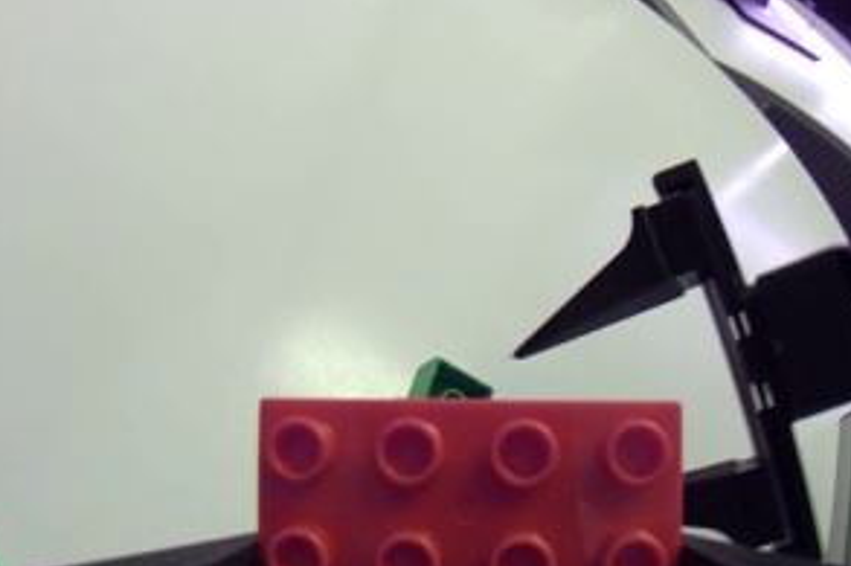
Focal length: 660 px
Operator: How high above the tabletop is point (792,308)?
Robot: Its height is 15.2 centimetres.
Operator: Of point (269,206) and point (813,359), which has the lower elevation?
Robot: It's point (269,206).
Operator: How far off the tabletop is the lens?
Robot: The camera is at 25.1 centimetres.
